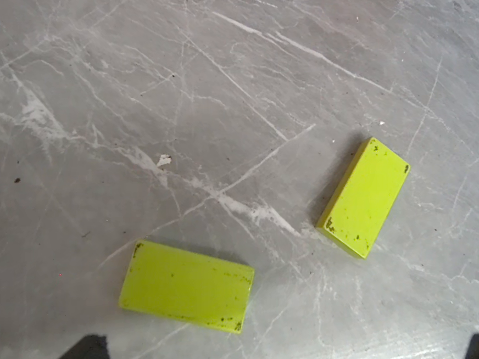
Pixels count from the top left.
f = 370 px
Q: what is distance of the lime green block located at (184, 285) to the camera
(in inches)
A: 7.1 inches
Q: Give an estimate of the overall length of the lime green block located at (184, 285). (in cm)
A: 5.9 centimeters
